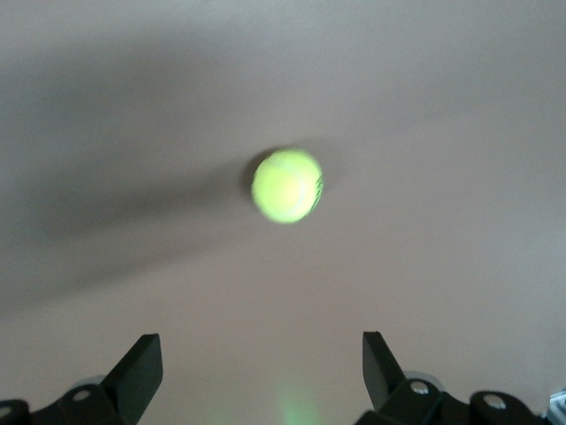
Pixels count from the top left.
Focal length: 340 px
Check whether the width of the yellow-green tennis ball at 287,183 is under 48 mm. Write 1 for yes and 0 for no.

0

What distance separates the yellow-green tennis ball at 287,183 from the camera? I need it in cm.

roughly 30 cm

